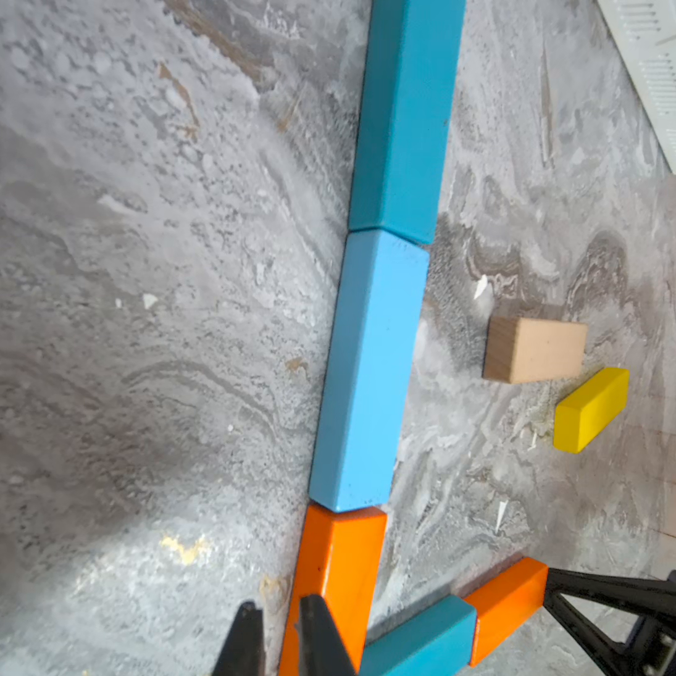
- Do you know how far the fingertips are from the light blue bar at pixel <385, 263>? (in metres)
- I estimate 0.098 m.
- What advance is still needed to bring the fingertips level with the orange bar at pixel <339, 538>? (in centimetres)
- 3.9 cm ahead.
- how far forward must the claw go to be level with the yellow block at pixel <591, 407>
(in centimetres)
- Approx. 17.0 cm.
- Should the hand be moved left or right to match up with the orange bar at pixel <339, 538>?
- My answer: right.
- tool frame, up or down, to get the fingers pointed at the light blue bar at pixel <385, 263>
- Go up.
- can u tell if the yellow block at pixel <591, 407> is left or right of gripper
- I'm going with right.
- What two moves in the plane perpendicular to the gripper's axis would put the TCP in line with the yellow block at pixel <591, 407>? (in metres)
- Go 0.201 m right and 0.049 m down.
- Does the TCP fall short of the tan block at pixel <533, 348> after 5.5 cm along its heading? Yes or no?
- Yes.
